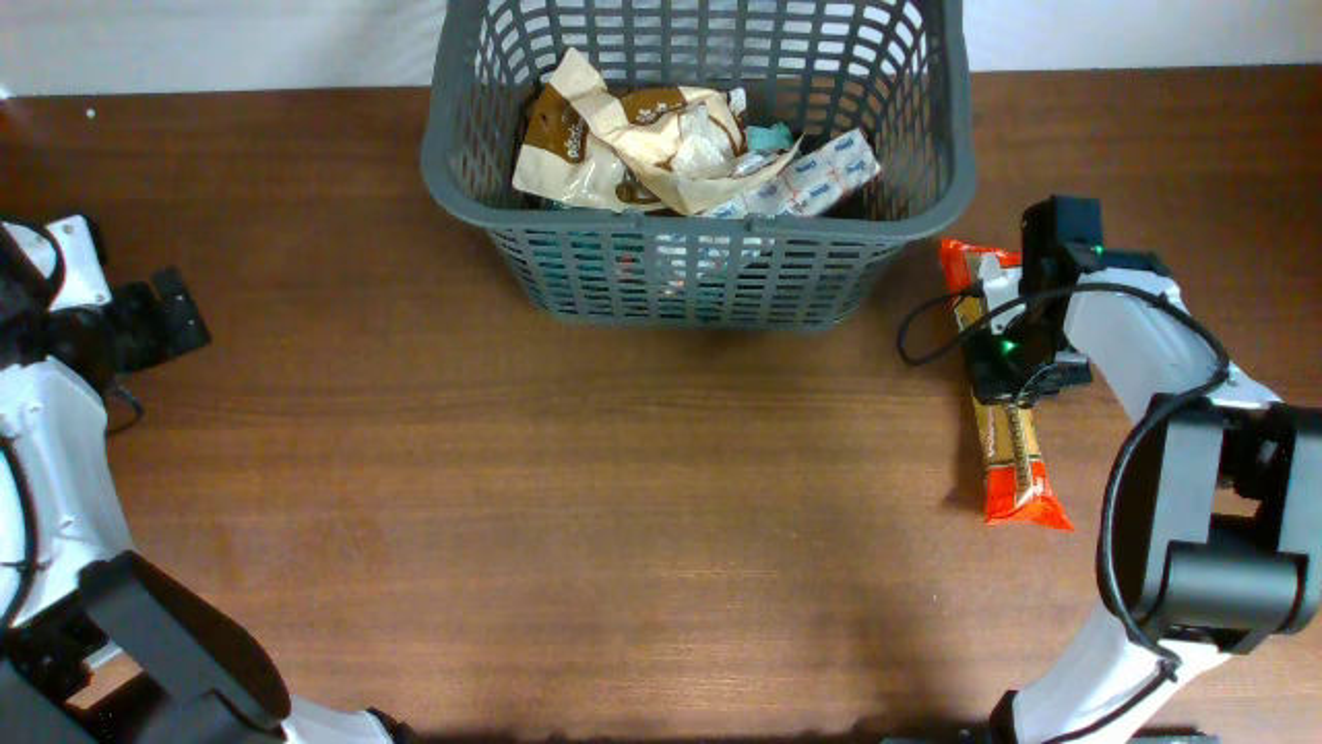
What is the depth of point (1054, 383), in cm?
84.1
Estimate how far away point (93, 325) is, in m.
0.669
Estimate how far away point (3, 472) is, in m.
0.486
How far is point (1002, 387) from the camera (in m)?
0.841
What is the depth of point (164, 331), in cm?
73.1
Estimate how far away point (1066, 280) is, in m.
0.673
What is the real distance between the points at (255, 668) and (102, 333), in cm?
32.1
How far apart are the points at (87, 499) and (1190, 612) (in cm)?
57.8
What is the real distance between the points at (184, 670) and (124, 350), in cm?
35.7
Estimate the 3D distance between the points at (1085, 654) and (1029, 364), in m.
0.276
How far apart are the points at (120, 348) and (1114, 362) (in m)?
0.696
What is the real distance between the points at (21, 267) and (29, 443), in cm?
18.7
